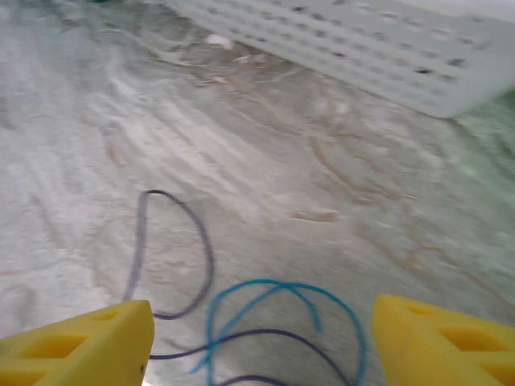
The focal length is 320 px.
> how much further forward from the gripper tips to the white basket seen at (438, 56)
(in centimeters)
about 6.7cm
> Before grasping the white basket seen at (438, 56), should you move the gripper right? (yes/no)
yes
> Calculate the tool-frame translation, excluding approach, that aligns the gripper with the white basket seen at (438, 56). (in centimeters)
7.2cm to the right, 6.8cm up
